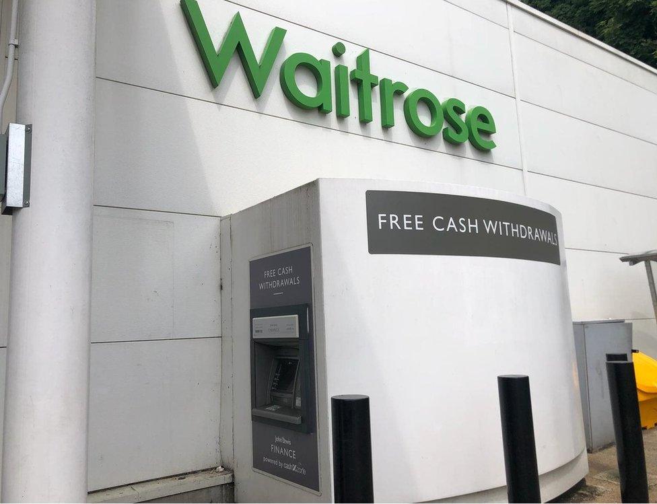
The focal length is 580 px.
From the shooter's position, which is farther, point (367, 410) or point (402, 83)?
point (402, 83)

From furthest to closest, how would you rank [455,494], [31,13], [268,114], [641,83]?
[641,83]
[268,114]
[455,494]
[31,13]

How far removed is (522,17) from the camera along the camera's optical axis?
7359 millimetres

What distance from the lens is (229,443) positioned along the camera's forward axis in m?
3.98

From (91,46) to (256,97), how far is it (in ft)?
6.33

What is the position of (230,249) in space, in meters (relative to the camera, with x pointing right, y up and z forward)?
(-0.70, 0.02, 4.14)

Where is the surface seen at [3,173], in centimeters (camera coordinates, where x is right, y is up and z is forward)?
(-145, 35, 256)

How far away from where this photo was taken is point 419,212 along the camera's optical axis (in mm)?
3469

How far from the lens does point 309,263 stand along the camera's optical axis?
10.8 feet

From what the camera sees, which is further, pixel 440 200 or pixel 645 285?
pixel 645 285

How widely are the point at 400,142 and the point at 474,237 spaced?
2278 mm

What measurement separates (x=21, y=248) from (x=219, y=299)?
5.90ft

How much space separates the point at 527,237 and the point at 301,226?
1.62 metres

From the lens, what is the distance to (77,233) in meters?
2.62

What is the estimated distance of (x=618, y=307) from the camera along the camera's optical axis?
24.7ft

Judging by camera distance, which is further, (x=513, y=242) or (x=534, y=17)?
(x=534, y=17)

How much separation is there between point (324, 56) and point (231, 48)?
3.37 ft

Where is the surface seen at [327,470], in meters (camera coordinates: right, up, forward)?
(-0.01, -1.15, 3.04)

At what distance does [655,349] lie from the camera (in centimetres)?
792

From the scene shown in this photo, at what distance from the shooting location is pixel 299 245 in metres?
3.36

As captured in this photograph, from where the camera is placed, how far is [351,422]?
2146 millimetres

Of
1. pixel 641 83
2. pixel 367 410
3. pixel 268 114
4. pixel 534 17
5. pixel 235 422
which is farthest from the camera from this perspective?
pixel 641 83

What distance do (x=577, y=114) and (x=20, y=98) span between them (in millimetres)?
7047
